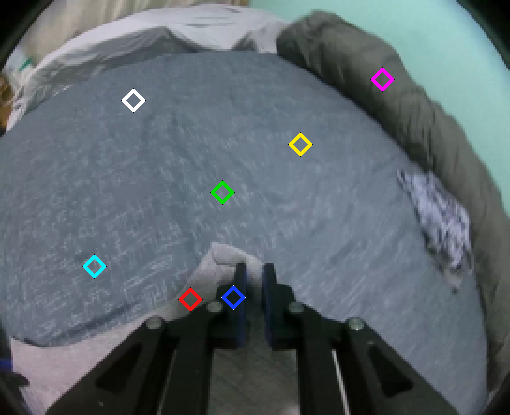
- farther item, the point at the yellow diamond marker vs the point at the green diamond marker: the point at the yellow diamond marker
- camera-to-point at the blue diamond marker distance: 8.9cm
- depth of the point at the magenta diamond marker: 32.3cm
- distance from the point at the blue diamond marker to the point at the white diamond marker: 35.1cm
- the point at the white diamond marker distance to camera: 24.6cm
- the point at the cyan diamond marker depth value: 12.4cm
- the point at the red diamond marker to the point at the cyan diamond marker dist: 9.3cm
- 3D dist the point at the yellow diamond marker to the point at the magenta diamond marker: 36.1cm
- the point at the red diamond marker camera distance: 13.4cm
